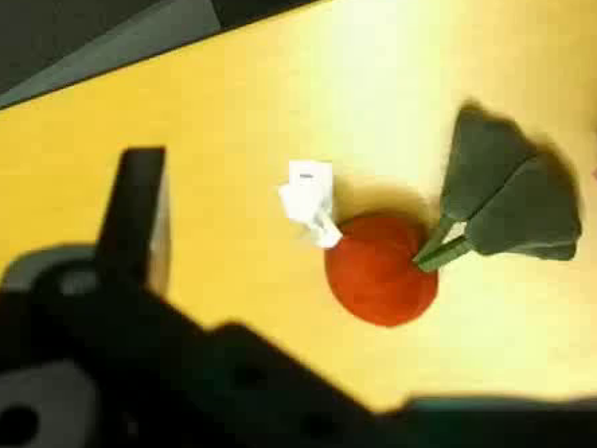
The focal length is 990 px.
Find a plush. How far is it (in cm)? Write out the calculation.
Pixel: (382, 273)
Endpoints: (369, 210), (392, 327)
Size in the image = √((392 − 369)² + (327 − 210)²) = 119 px
True size ≈ 8.6 cm
Distance = focal length × true size ÷ size in the image = 990 × 8.6 ÷ 119 = 71.5 cm
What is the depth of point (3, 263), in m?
0.844
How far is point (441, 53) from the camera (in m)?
0.708
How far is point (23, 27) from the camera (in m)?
1.627
